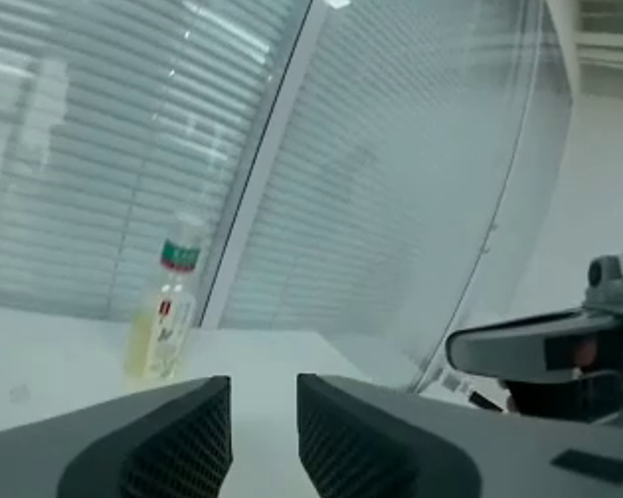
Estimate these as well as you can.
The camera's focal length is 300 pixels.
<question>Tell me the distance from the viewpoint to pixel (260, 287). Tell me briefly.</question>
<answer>Looking through the camera, pixel (260, 287) is about 56.1 centimetres away.</answer>
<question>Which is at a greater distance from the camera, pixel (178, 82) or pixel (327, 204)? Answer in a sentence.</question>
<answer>Between pixel (178, 82) and pixel (327, 204), the greater distance from the camera belongs to pixel (327, 204).</answer>
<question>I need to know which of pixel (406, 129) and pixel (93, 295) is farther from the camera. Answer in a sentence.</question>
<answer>In terms of distance to the camera, between pixel (406, 129) and pixel (93, 295) the larger belongs to pixel (406, 129).</answer>
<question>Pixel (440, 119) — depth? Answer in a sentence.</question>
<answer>From where the picture was taken, pixel (440, 119) is about 72.3 centimetres away.</answer>
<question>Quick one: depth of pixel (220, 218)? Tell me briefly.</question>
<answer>The camera is separated from pixel (220, 218) by 46.1 centimetres.</answer>
